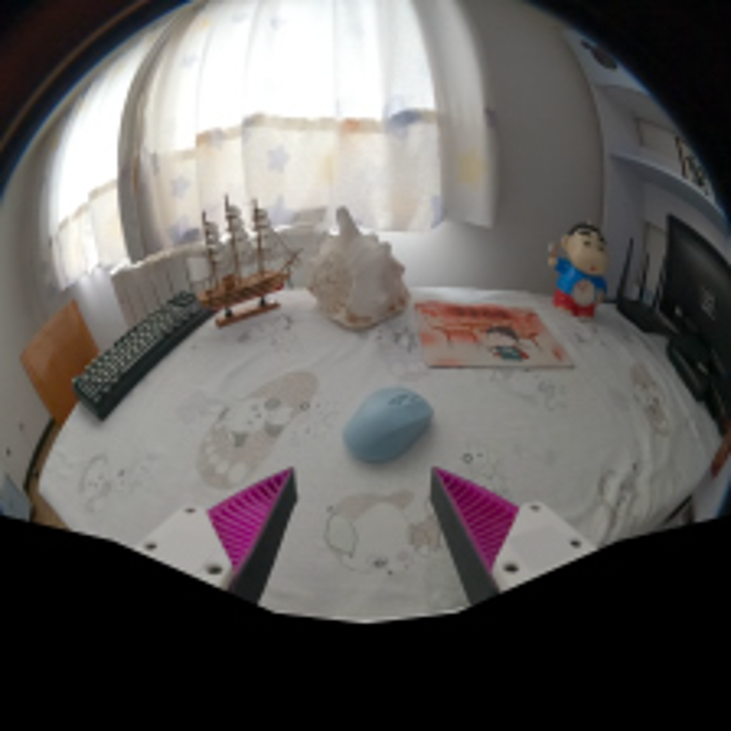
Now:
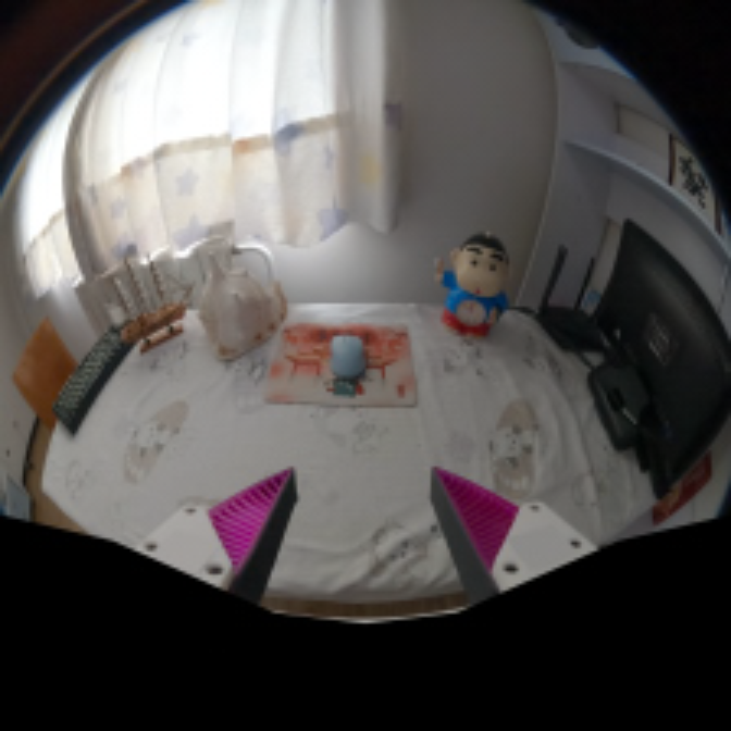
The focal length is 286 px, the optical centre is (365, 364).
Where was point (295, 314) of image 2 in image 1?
[419, 294]
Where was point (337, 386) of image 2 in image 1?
[502, 352]
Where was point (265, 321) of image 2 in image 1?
[398, 293]
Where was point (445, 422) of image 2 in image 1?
[601, 380]
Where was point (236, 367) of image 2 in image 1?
[376, 334]
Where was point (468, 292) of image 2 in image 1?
[583, 271]
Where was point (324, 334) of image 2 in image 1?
[461, 310]
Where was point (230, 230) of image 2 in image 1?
[321, 217]
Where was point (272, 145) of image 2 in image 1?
[382, 129]
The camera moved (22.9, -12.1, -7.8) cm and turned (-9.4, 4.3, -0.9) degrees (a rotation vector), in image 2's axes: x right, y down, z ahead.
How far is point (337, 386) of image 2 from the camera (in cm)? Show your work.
Same point in image 1: (502, 352)
Lens distortion: too large to triangulate
Depth by eye: about 49.2 cm
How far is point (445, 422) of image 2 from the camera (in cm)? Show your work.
Same point in image 1: (601, 380)
Lens distortion: too large to triangulate
Depth by eye: about 45.1 cm
